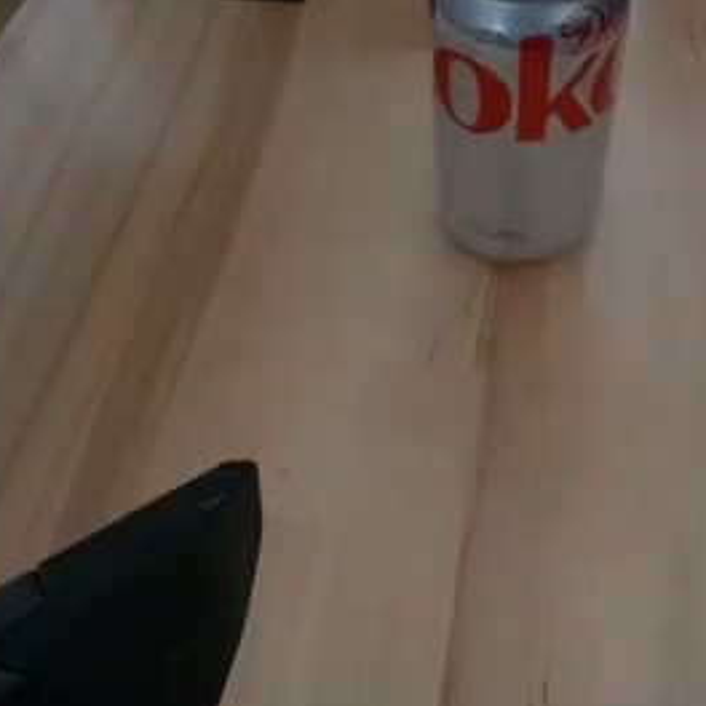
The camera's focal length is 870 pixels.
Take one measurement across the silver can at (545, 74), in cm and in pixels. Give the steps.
Actual size: about 5.9 cm
Edge pixels: (434, 74), (619, 74)
Size in pixels = 619 - 434 = 185 px
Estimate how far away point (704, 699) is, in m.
0.256
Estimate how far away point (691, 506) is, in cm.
28.8
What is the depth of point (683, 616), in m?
0.269
